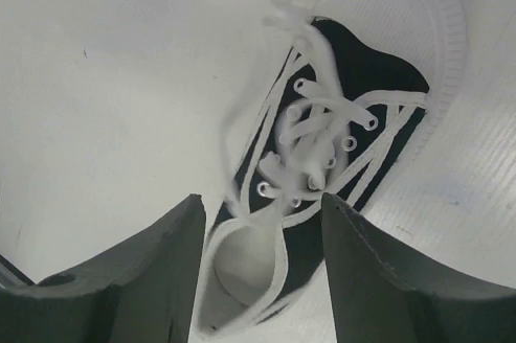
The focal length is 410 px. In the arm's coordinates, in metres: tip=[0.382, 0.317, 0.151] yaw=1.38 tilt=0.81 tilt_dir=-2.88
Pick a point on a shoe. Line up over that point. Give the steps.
Shoe: pixel (363, 90)
Where the gripper would land: (322, 168)
Offset right in the picture ≈ 0.016 m
Offset up in the picture ≈ 0.040 m
Picture right, in the arm's axes = (cos(yaw), sin(yaw)) = (cos(1.38), sin(1.38)) = (0.190, 0.982)
Picture up, in the arm's axes = (-sin(yaw), cos(yaw)) = (-0.982, 0.190)
Move = offset right * picture right + offset up * picture up = 0.016 * (0.190, 0.982) + 0.040 * (-0.982, 0.190) = (-0.036, 0.023) m
New position = tip + move = (0.382, 0.317) + (-0.036, 0.023) = (0.346, 0.340) m
Distance to move = sqrt((-0.036)^2 + 0.023^2) = 0.043 m
Lined up before the move (within 0.02 m)? 0.043 >= 0.02, so no
